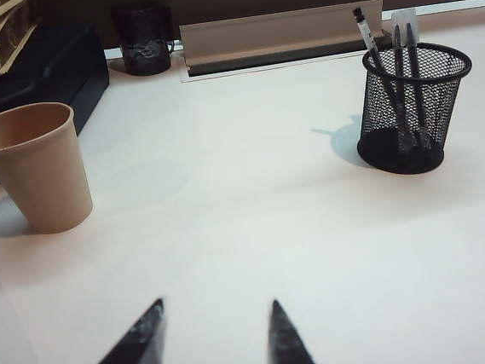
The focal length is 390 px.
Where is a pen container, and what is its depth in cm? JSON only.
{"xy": [411, 91], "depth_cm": 32.2}
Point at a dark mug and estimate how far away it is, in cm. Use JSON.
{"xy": [141, 22], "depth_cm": 58.8}
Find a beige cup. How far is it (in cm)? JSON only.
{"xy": [28, 144], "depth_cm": 28.1}
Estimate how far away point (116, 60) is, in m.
0.695
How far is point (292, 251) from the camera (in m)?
0.298
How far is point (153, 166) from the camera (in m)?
0.408
